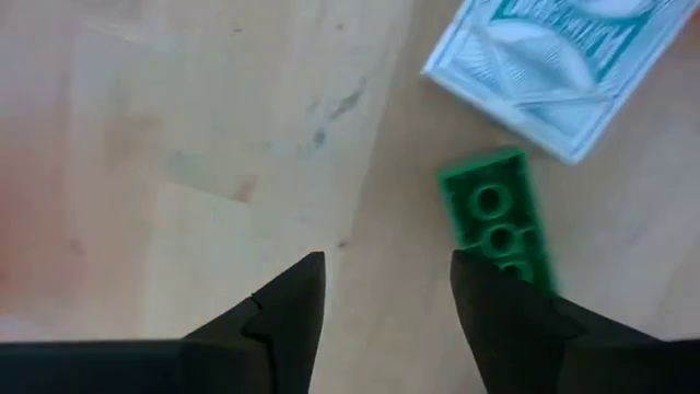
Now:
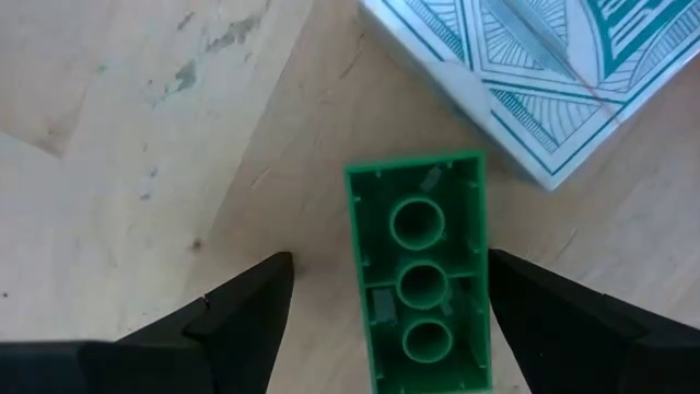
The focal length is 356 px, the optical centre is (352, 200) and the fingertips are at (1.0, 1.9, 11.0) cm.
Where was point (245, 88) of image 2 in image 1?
[358, 136]
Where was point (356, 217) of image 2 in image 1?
[453, 204]
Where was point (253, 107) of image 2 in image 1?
[366, 146]
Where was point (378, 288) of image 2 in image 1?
[473, 247]
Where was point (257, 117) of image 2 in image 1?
[370, 151]
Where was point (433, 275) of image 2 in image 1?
[506, 234]
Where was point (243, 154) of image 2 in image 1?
[364, 178]
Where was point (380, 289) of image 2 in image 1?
[474, 248]
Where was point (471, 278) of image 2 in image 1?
[532, 231]
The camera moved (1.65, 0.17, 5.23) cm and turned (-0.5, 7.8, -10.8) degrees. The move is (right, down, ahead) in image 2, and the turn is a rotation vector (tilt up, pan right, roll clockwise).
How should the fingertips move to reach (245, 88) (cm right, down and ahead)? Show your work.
Match in image 1: (358, 136)
Lens distortion: small
Without the rotation = (358, 136) rotated by (0.5, -7.8, 10.8) degrees = (322, 130)
Shift in x = 322 - 245 = 77 px
Pixels from centre = 322 - 352 = -30 px
Depth = (focal length * move right - pixels from centre * move ahead) / shift = (356 * 1.65 - (-30) * 5.23) / 77 = (587.4 - (-156.9)) / 77 = 744.3 / 77 = 9.7 cm
Right of the camera = (x - centre x) * depth / focal length = (245 - 352) * 9.7 / 356 = -2.9 cm
Down from the camera = (y - centre y) * depth / focal length = (88 - 200) * 9.7 / 356 = -3.1 cm
From the fingertips = (right, down, depth) - fingertips = (-2.9, -3.1, 9.7) - (1.0, 1.9, 11.0) = (-3.9, -5.0, -1.3) cm
If I closed now, would that point be between the fingertips? no
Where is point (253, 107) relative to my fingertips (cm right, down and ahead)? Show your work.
Match in image 1: (366, 146)
Lens distortion: small
Without the rotation = (366, 146) rotated by (0.5, -7.8, 10.8) degrees = (328, 142)
Shift in x = 328 - 253 = 75 px
Pixels from centre = 328 - 352 = -24 px
Depth = (focal length * move right - pixels from centre * move ahead) / shift = (356 * 1.65 - (-24) * 5.23) / 75 = (587.4 - (-125.52)) / 75 = 712.92 / 75 = 9.5 cm
Right of the camera = (x - centre x) * depth / focal length = (253 - 352) * 9.5 / 356 = -2.6 cm
Down from the camera = (y - centre y) * depth / focal length = (107 - 200) * 9.5 / 356 = -2.5 cm
From the fingertips = (right, down, depth) - fingertips = (-2.6, -2.5, 9.5) - (1.0, 1.9, 11.0) = (-3.6, -4.4, -1.5) cm
If I closed now, would that point be between the fingertips? no
